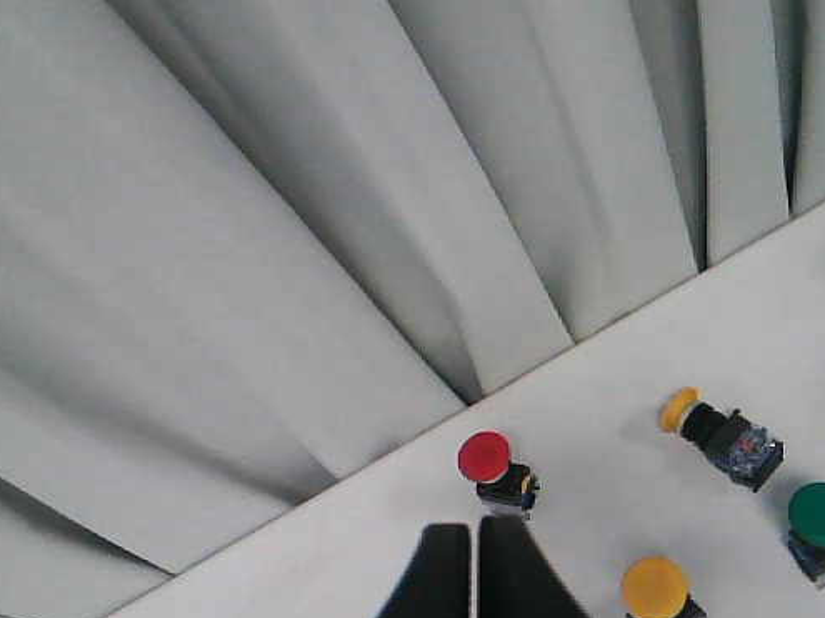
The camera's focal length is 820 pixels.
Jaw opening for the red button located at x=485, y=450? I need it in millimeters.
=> 36
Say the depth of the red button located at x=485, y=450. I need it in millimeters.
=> 570
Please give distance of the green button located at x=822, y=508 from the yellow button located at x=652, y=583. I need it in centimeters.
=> 10.5
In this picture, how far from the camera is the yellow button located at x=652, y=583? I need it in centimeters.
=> 47.6
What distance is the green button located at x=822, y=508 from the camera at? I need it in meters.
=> 0.467
